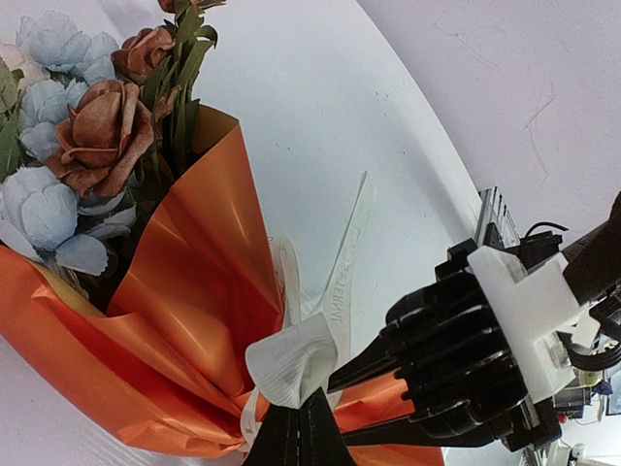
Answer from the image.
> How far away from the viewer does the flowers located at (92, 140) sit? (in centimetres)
10.9
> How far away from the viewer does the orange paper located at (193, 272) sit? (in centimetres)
14.6
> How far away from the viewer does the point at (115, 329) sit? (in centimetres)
10.2
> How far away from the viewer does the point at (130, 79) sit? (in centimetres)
16.7
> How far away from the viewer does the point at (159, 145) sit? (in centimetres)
15.6
